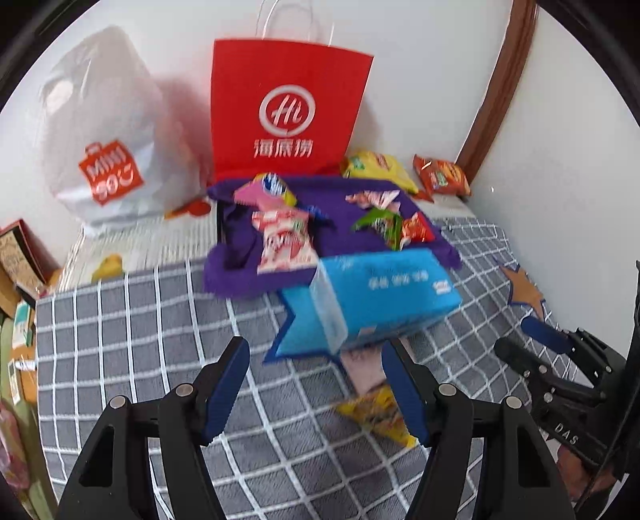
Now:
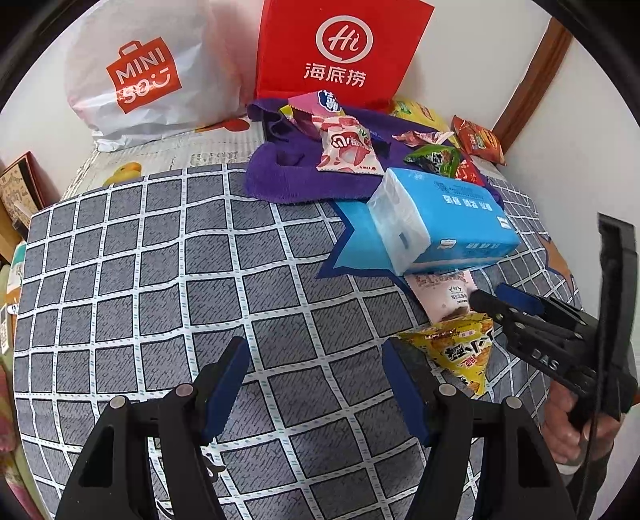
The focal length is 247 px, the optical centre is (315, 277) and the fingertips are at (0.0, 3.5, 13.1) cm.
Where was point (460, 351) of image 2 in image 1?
[378, 418]
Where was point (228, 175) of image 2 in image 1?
[190, 275]
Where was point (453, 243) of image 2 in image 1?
[374, 328]
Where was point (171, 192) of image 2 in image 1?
[148, 291]
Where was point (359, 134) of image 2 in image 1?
[293, 228]
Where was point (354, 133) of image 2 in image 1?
[288, 230]
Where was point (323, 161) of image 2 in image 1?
[262, 262]
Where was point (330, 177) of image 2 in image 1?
[269, 276]
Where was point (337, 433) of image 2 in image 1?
[278, 478]
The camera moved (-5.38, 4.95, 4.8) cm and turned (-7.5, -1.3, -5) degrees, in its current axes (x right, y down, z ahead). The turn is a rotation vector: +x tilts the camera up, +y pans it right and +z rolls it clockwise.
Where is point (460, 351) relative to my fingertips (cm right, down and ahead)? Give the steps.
Same point in image 1: (378, 418)
Lens distortion: too large to triangulate
Estimated depth ≈ 14.4 cm
Right of the camera ≈ 10.1 cm
Down from the camera ≈ 5.1 cm
From the fingertips = (right, down, depth) - fingertips = (10.1, 5.1, 14.4) - (0.0, 3.5, 13.1) = (10.1, 1.6, 1.3) cm
Between the fingers? no
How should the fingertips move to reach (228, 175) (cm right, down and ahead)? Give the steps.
Same point in image 1: (190, 275)
Lens distortion: too large to triangulate
Estimated depth ≈ 21.9 cm
Right of the camera ≈ -8.7 cm
Down from the camera ≈ -10.1 cm
From the fingertips = (right, down, depth) - fingertips = (-8.7, -10.1, 21.9) - (0.0, 3.5, 13.1) = (-8.7, -13.6, 8.8) cm
Between the fingers? no
